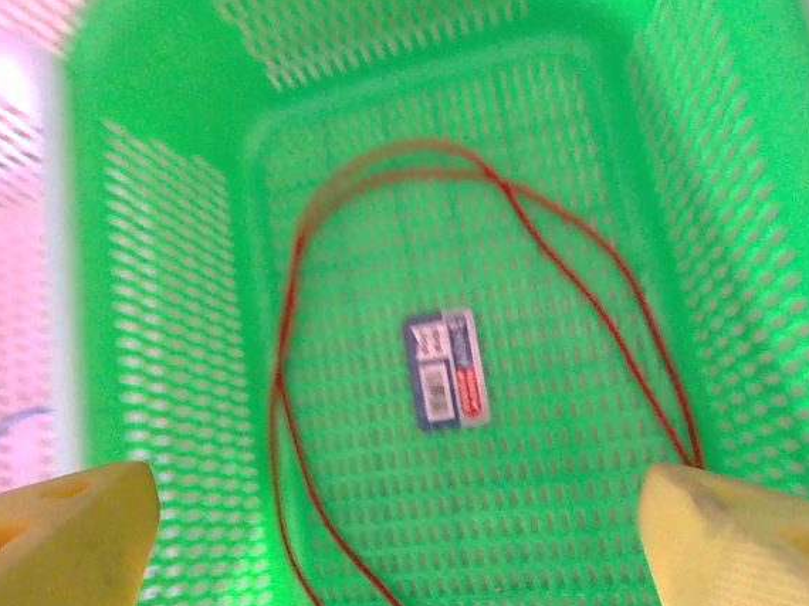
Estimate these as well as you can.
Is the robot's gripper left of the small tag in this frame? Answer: yes
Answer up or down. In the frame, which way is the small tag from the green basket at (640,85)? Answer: down
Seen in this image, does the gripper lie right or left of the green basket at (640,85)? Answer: left
